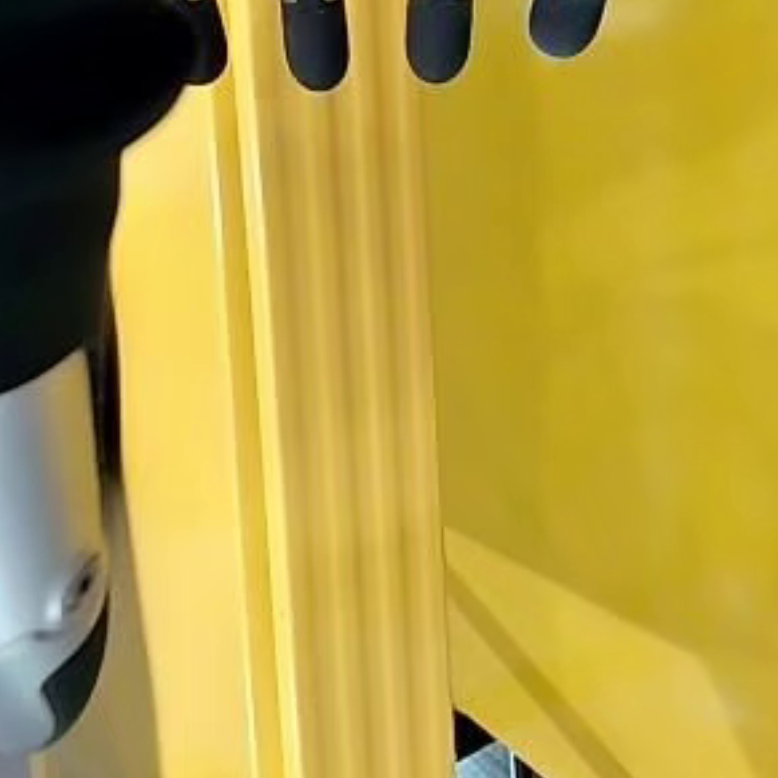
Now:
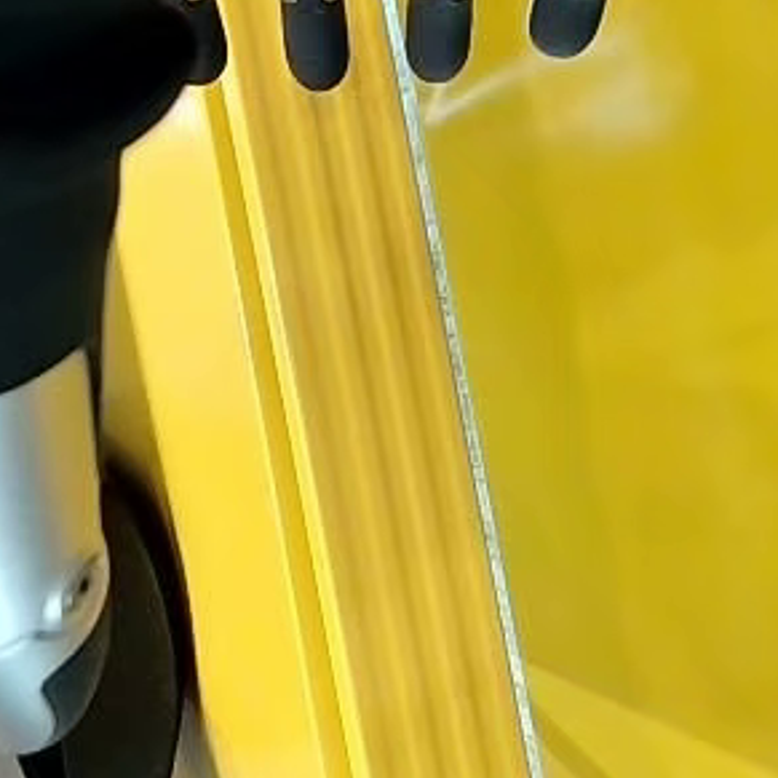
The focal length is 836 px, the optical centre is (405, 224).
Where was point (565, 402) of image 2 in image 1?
[517, 280]
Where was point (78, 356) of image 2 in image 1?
on the gripper
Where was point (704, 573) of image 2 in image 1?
[628, 452]
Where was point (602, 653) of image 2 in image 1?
[519, 521]
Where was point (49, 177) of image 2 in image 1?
on the gripper
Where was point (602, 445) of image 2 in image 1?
[548, 324]
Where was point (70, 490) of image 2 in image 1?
on the gripper
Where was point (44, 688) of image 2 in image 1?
on the gripper
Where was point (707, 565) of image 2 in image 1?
[632, 445]
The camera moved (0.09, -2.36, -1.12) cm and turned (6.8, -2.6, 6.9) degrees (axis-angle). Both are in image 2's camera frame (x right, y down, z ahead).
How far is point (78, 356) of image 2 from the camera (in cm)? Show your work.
Match in image 1: it moves with the camera, so can't triangulate
Estimated depth ≈ 6.9 cm
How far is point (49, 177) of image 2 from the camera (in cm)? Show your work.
Match in image 1: it moves with the camera, so can't triangulate
Estimated depth ≈ 5.6 cm
